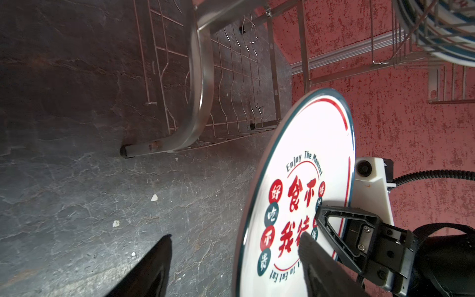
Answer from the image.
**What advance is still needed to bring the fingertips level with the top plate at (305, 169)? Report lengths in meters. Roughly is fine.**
~0.06 meters

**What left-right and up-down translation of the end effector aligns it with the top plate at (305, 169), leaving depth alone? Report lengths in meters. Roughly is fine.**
right: 0.06 meters, then up: 0.00 meters

